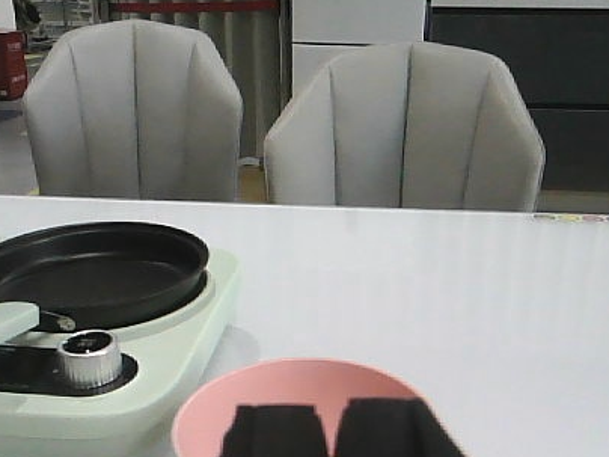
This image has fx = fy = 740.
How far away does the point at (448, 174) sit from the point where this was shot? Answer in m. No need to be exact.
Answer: 1.3
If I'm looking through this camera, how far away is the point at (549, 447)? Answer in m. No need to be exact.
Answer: 0.5
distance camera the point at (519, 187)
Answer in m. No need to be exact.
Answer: 1.2
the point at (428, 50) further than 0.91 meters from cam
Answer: yes
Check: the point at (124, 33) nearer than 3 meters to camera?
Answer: yes
